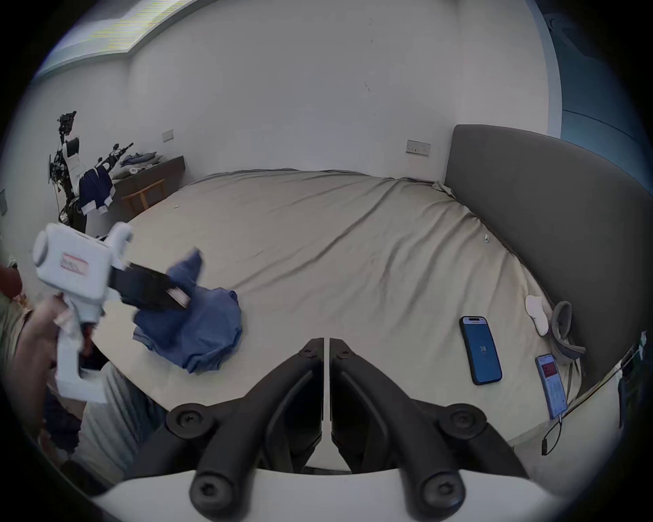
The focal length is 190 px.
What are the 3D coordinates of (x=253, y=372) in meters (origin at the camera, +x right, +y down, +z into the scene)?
(-0.114, 0.173, 0.256)

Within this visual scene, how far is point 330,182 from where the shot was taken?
1.071 metres

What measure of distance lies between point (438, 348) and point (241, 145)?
1.703 metres

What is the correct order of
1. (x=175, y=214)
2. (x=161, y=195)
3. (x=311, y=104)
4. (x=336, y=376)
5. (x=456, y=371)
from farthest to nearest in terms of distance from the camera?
(x=161, y=195) > (x=311, y=104) > (x=175, y=214) > (x=456, y=371) > (x=336, y=376)

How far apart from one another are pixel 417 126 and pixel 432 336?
4.495 feet

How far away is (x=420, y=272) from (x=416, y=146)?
115.1 cm

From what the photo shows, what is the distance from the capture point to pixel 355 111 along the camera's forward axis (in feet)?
3.441

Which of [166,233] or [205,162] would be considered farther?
[205,162]

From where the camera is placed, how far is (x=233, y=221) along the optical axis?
65.1 cm

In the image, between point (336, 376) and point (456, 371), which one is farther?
point (456, 371)

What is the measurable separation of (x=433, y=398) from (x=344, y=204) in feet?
2.394

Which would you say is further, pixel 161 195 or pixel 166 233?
pixel 161 195

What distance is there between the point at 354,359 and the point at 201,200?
1.109m

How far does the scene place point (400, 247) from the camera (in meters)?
0.533

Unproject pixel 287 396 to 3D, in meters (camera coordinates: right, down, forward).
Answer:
(-0.015, 0.052, 0.061)

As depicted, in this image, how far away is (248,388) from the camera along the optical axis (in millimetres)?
235

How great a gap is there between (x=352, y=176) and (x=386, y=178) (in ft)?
0.787

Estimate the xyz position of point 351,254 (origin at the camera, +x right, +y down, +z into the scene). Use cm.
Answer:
(6.7, -2.0, 50.5)

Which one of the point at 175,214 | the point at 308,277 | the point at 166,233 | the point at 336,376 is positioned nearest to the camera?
the point at 336,376

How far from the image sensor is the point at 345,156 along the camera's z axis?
126.0 centimetres

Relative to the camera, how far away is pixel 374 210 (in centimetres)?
74.9

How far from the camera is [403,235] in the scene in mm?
590

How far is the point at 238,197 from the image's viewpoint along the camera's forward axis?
869 mm
